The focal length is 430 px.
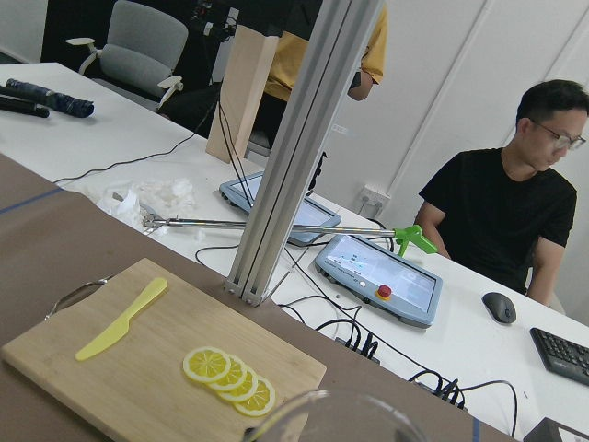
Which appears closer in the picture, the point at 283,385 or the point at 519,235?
the point at 283,385

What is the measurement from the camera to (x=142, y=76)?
7.737ft

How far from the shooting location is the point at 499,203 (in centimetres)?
146.7

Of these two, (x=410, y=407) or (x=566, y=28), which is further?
(x=566, y=28)

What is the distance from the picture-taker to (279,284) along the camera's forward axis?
36.46 inches

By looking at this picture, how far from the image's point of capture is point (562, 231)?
142.3 cm

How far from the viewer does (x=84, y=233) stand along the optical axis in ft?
2.29

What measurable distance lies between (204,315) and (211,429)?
6.77 inches

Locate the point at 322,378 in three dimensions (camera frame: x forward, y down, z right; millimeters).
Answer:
(608, 226, 38)

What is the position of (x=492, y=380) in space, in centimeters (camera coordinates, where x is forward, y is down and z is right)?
(88.5, 33.6, 41.1)

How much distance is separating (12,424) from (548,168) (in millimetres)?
1592

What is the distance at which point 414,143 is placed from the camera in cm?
238.6

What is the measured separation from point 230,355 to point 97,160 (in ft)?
2.51

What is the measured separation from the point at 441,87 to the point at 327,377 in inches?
78.93

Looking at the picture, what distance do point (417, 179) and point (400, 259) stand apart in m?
1.46

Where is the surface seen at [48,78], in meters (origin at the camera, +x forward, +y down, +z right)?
(1.419, -0.471, -0.827)

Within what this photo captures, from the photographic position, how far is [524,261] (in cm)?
150.1

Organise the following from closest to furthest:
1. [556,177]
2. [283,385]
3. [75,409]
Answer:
[75,409], [283,385], [556,177]

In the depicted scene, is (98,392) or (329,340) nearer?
(98,392)

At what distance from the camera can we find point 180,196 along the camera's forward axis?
1039mm

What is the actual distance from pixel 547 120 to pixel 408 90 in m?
1.09

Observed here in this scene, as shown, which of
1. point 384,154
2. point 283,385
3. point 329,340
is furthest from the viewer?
point 384,154

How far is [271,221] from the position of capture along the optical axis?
60.8cm
